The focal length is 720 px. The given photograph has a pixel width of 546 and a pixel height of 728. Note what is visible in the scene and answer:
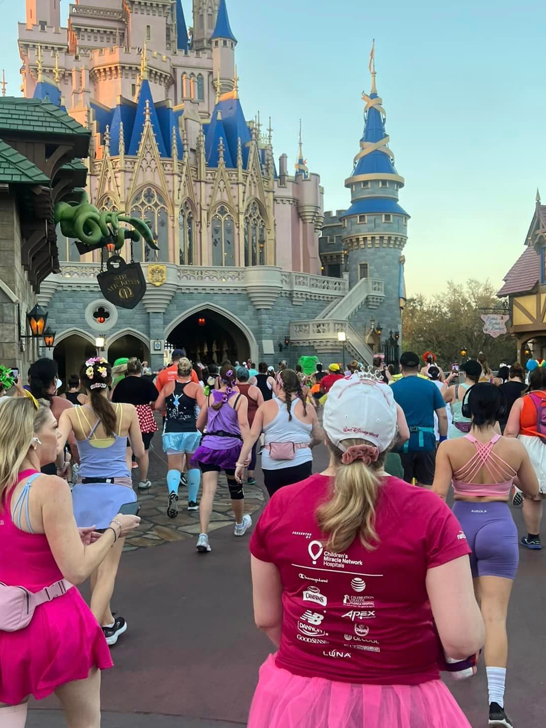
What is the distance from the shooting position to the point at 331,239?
60907mm

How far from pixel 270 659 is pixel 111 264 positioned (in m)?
12.3

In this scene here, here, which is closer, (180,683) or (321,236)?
(180,683)

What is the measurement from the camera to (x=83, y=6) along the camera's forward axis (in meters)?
49.9

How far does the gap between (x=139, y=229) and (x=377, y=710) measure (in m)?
13.2

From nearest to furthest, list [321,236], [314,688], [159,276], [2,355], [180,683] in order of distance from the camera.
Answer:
[314,688] < [180,683] < [2,355] < [159,276] < [321,236]

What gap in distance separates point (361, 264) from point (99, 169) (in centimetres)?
1718

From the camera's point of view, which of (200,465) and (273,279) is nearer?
(200,465)

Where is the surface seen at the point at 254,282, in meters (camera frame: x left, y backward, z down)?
(0.95, -37.68, -4.27)

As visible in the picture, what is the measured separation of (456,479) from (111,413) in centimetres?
225

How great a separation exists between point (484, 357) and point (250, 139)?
2023 centimetres

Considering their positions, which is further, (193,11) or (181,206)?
(193,11)

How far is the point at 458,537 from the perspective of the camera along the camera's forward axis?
1.69 m

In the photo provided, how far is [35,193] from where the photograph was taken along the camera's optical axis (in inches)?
408

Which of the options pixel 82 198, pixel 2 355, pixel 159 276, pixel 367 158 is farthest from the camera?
pixel 367 158

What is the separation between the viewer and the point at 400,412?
15.7ft

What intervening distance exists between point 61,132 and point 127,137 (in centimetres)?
3300

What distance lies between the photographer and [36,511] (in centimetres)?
243

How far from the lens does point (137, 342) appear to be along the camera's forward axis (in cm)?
4121

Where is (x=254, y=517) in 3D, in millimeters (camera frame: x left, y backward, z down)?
(224, -8489, 1822)

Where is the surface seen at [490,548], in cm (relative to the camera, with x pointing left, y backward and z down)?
(-109, -354, 93)

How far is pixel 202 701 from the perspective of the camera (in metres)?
3.92

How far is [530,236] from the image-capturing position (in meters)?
24.0
